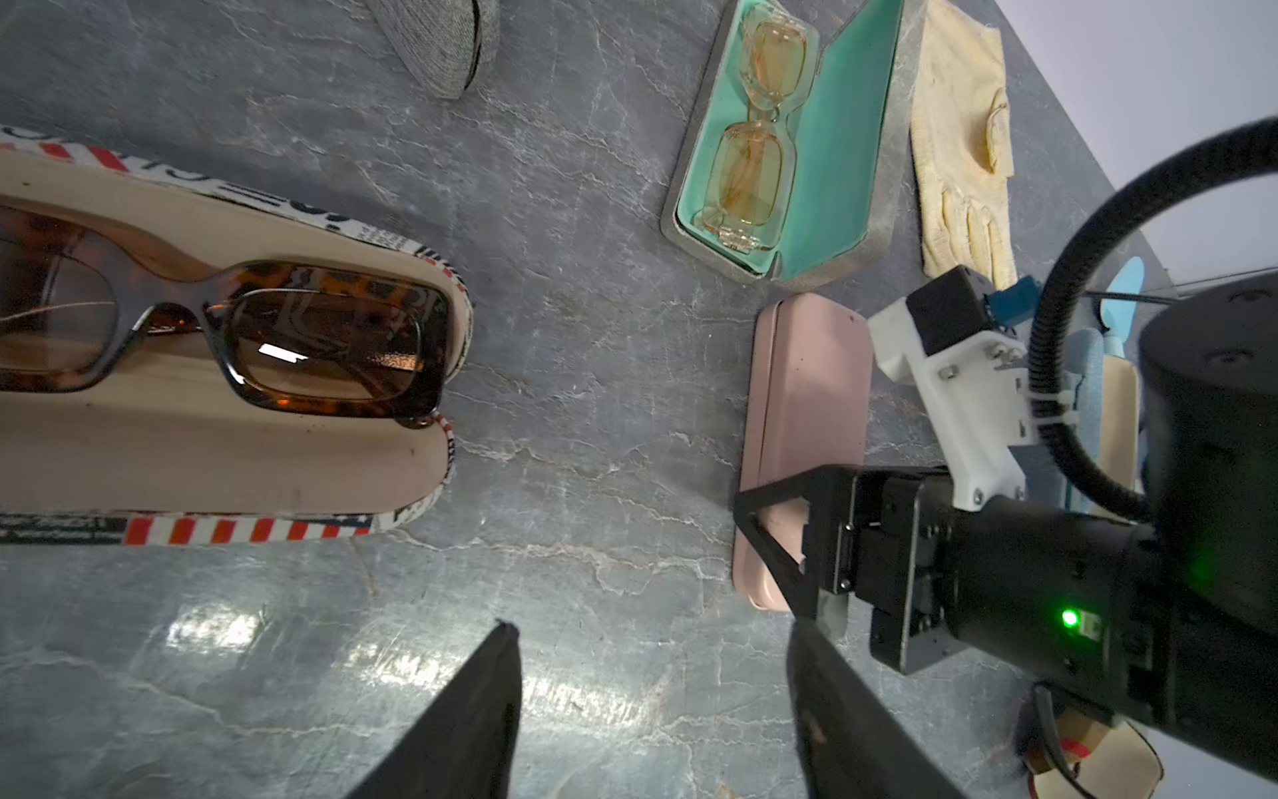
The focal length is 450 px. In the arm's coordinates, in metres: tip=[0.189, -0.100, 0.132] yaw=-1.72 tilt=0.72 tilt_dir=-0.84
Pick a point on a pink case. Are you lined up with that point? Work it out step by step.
Pink case: pixel (814, 351)
Going straight down, the gripper lands at: (511, 531)
Offset right in the image ≈ 0.154 m
Offset up in the image ≈ 0.082 m
Image right, in the arm's axes = (cos(yaw), sin(yaw)) = (cos(-1.72), sin(-1.72)) = (-0.149, -0.989)
Image up, in the arm's axes = (-sin(yaw), cos(yaw)) = (0.989, -0.149)
Move = offset right × image right + offset up × image up = 0.154 × (-0.149, -0.989) + 0.082 × (0.989, -0.149) = (0.058, -0.165) m
Target = tip + move = (0.189, -0.100) + (0.058, -0.165) = (0.247, -0.265) m
Length of the move = √(0.058² + (-0.165)²) = 0.175 m
Lined up (within 0.02 m)? 0.175 ≥ 0.02, so no
